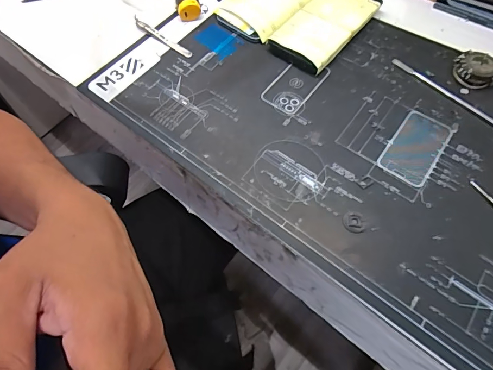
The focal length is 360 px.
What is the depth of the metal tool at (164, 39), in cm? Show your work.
Edge pixels: (134, 20), (191, 57)
True span across the view ≈ 9.3 cm
Apparent span = √((191 - 134)² + (57 - 20)²) = 68 px
Depth = focal length × true span / apparent span = 360 × 9.3 / 68 = 49.2 cm
